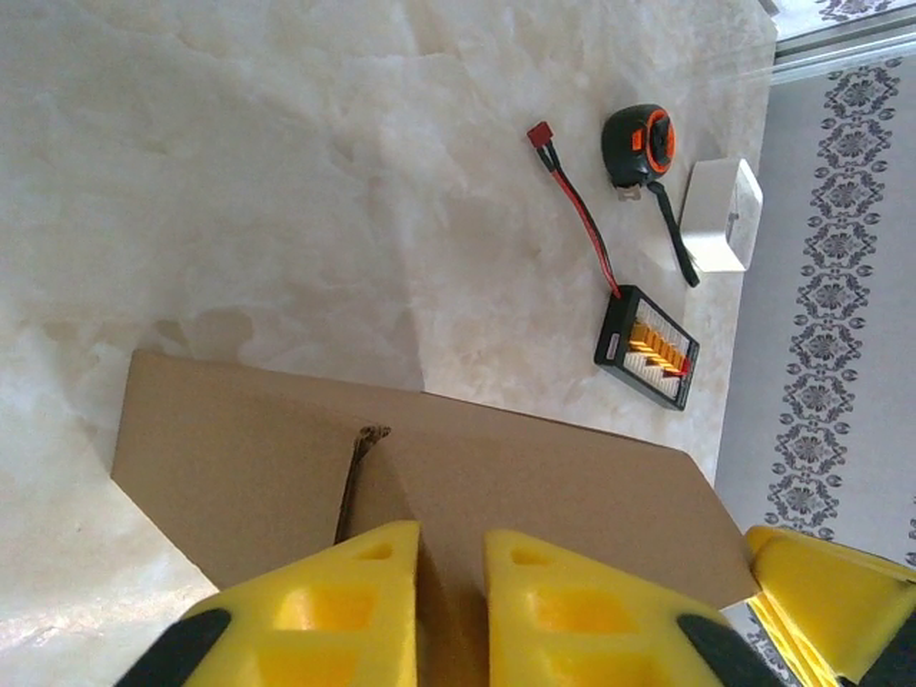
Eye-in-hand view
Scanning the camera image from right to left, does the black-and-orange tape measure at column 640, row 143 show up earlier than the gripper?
yes
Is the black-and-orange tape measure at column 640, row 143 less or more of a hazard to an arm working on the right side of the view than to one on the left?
more
